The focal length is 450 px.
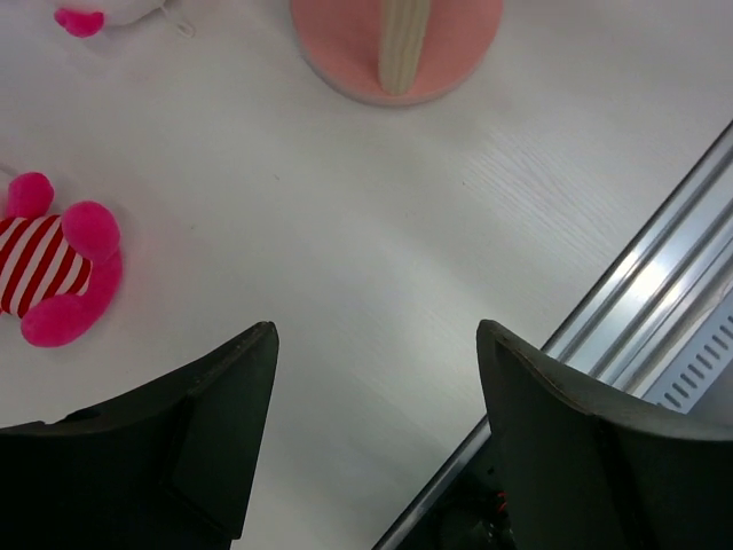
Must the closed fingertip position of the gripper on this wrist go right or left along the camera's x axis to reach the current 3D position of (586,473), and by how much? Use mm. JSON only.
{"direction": "right", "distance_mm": 33}

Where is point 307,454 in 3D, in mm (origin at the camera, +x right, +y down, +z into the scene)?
(-56, 154, 386)

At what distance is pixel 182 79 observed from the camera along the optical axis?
1.285ft

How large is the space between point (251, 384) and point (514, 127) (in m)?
0.354

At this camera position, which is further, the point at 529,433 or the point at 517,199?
the point at 517,199

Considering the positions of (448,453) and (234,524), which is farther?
(448,453)

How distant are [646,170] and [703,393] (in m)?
0.202

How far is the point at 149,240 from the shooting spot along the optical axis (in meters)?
0.389

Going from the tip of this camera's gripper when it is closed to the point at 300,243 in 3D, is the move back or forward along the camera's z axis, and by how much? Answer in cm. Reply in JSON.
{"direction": "forward", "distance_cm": 24.0}

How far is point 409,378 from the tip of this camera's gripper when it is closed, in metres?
0.251

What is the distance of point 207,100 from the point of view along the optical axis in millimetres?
391

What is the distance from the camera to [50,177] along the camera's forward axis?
1.277ft

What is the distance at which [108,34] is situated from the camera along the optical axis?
1.286ft

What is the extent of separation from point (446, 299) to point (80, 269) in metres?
0.293

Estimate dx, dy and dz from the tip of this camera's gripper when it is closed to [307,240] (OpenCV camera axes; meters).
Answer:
(-0.057, -0.050, 0.240)

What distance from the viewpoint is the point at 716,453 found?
44 mm

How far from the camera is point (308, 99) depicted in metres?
0.392

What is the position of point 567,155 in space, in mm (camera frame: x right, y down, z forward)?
(172, -106, 393)

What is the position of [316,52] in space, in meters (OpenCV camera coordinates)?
(-0.046, -0.185, 0.367)

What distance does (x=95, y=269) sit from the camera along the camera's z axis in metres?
0.346

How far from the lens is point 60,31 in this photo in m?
0.392

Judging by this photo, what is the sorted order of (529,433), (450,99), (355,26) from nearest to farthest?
(529,433) → (355,26) → (450,99)

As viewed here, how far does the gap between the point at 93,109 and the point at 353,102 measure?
0.230 meters

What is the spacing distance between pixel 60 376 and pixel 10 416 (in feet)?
0.179

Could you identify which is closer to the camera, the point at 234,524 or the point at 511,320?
the point at 234,524

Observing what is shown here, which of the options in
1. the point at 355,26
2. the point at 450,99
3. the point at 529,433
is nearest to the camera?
the point at 529,433

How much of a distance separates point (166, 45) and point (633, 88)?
0.417m
